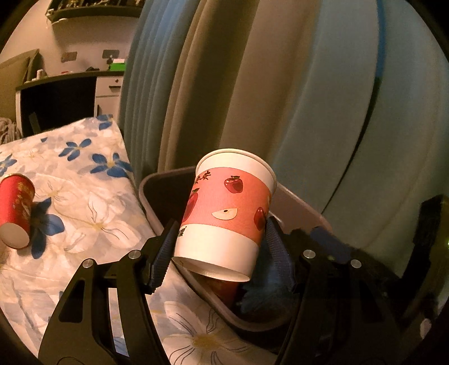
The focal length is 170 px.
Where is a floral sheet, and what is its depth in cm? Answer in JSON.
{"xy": [84, 196], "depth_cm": 19.3}
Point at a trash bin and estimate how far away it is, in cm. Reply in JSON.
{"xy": [157, 179], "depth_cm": 21.8}
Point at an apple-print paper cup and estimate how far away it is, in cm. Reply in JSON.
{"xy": [227, 216], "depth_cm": 9.6}
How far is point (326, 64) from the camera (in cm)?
18.9
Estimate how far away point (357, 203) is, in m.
0.195
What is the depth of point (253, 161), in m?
0.121
